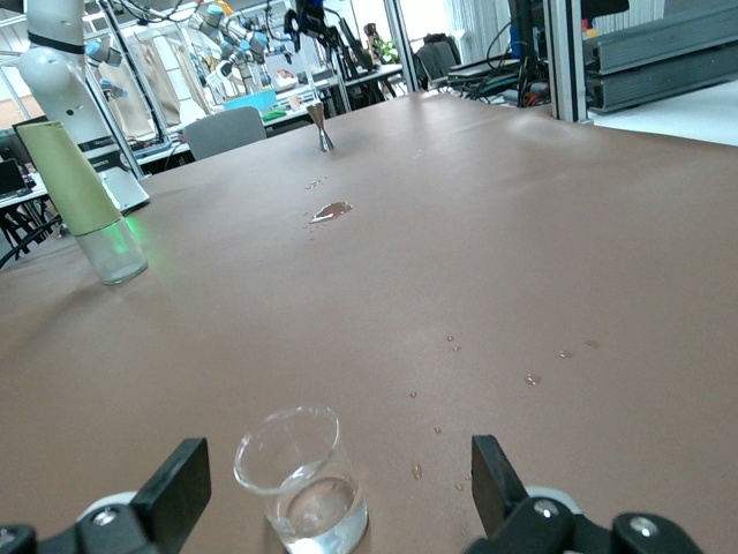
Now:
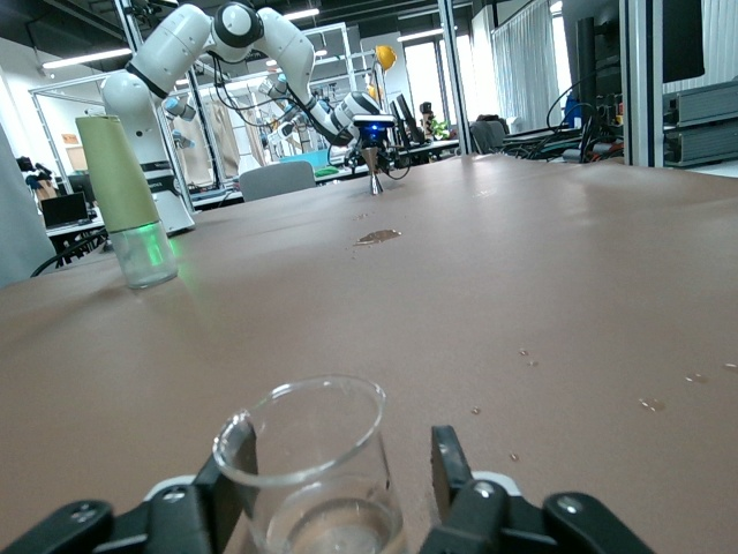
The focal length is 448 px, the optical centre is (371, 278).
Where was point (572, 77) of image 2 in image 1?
[510, 11]
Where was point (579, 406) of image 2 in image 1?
[485, 385]
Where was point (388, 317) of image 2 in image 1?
[345, 308]
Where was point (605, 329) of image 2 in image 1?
[513, 312]
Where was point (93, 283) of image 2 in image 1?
[65, 279]
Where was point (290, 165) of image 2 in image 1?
[235, 112]
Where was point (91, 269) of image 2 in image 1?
[57, 262]
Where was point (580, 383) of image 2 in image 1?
[488, 364]
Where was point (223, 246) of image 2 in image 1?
[184, 225]
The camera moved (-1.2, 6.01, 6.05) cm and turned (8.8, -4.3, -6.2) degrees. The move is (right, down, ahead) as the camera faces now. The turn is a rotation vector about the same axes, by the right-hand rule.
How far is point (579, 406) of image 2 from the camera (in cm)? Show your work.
In image 1: (485, 385)
Lens distortion: small
Corrected for the turn = (485, 385) rotated by (-8.8, 4.3, 6.2) degrees = (512, 479)
Parallax in y = 479 - 406 = 73 px
Pixels from centre = 479 - 278 = 201 px
Depth = (focal length × move down - pixels from centre × move ahead) / parallax = (448 × 6.01 - 201 × 6.05) / 73 = (2692.48 - 1216.05) / 73 = 1476.43 / 73 = 20.2 cm
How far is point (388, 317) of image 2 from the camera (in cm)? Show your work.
In image 1: (345, 308)
Lens distortion: small
Corrected for the turn = (345, 308) rotated by (-8.8, 4.3, 6.2) degrees = (372, 377)
Parallax in y = 377 - 317 = 60 px
Pixels from centre = 377 - 278 = 99 px
Depth = (focal length × move down - pixels from centre × move ahead) / parallax = (448 × 6.01 - 99 × 6.05) / 60 = (2692.48 - 598.95) / 60 = 2093.53 / 60 = 34.9 cm
